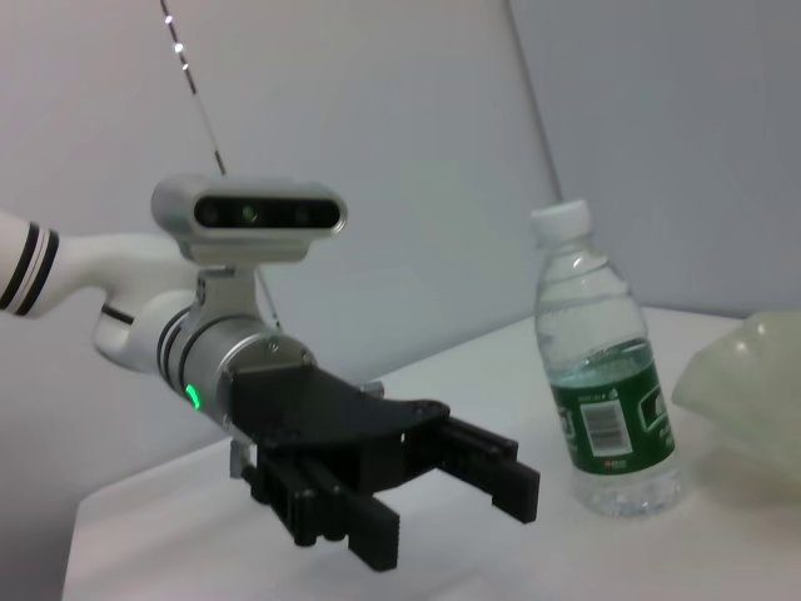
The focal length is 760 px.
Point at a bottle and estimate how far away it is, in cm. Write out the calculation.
Pixel: (603, 376)
Edges: (559, 206), (636, 512)
Span in the image = sqrt((636 - 559)^2 + (512 - 206)^2) = 316 px
True span: about 17.3 cm
Depth = focal length * true span / span in the image = 760 * 17.3 / 316 = 41.6 cm
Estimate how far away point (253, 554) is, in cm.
51.3
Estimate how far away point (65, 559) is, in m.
0.747
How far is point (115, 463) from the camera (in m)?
0.763
